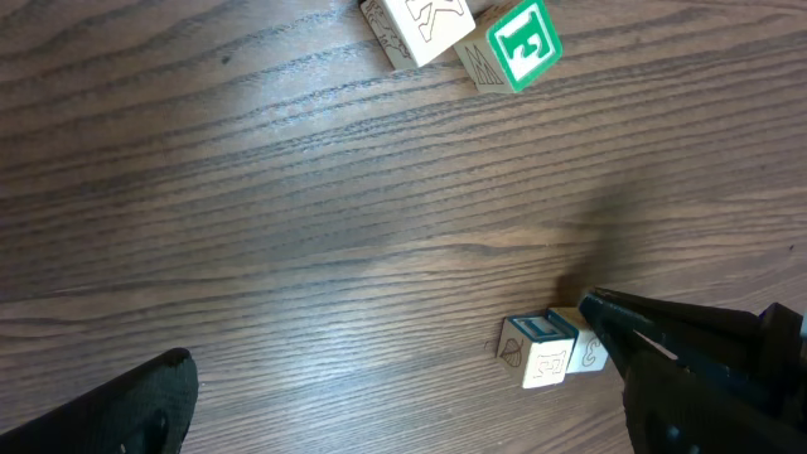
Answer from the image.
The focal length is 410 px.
- The pale wooden letter cube at x=536, y=344: still ahead of the fingertips after they advance 4 centimeters in the direction they face? Return a boolean.
= True
- The pale block at x=589, y=355: still ahead of the fingertips after they advance 5 centimeters in the direction they face? Return a boolean.
= True
- In this picture, the pale block at x=589, y=355 is left of the gripper or right?
= right
- Is it a move to the right to line the TCP up with the pale wooden letter cube at x=536, y=344? Return a boolean.
= True
